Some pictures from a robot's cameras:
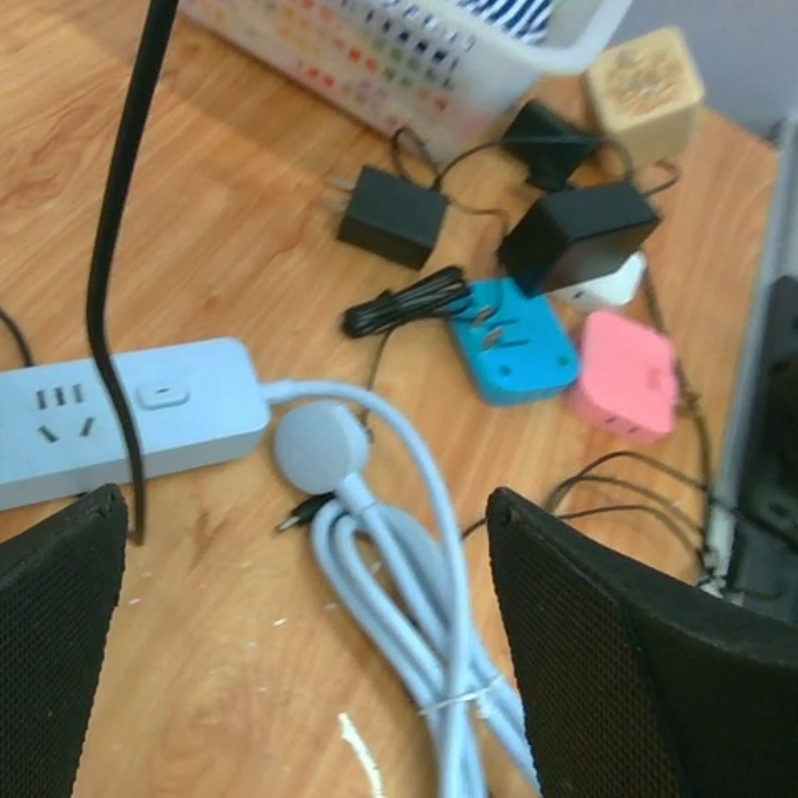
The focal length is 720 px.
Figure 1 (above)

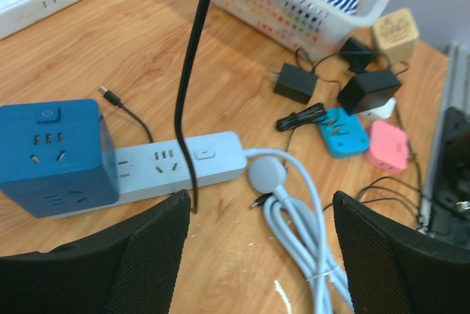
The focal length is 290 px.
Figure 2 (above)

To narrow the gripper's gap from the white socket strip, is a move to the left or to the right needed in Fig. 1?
left

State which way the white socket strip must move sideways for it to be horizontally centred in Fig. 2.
right

